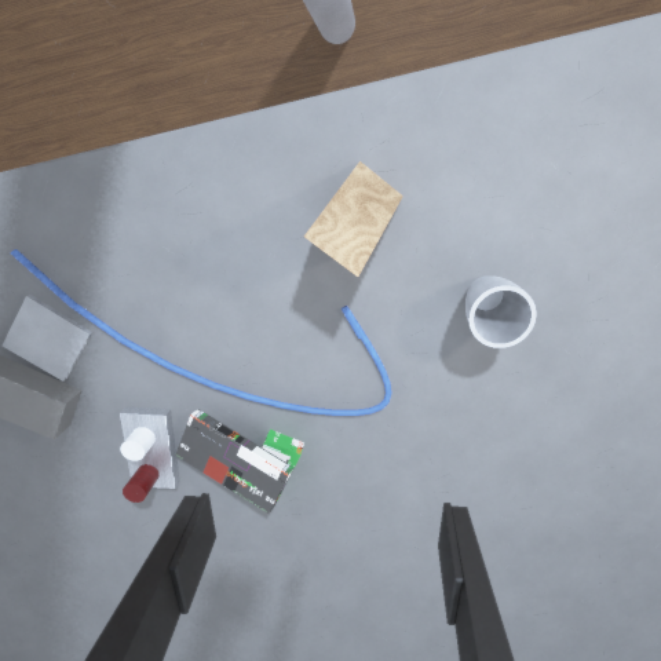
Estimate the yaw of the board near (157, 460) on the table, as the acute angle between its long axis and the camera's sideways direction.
~89 degrees.
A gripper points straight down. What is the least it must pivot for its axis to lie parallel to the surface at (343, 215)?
~30 degrees.
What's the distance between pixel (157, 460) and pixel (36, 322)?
~7.2 inches.
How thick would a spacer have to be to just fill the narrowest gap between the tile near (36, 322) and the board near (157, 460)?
~2.5 inches.
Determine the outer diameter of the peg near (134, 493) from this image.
~0.9 inches.
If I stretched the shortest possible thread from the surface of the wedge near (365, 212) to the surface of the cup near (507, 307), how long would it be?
~3.6 inches.
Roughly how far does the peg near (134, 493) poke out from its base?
~1.2 inches.
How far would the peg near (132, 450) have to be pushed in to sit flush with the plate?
~0.9 inches.
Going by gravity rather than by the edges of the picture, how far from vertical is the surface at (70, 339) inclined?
~90 degrees.
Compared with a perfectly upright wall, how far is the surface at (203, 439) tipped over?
~75 degrees.
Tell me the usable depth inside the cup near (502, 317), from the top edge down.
~2.4 inches.
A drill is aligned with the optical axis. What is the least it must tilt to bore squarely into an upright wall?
~67 degrees.
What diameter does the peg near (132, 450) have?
~0.9 inches.
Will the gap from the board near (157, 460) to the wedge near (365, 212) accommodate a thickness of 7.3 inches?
Yes.
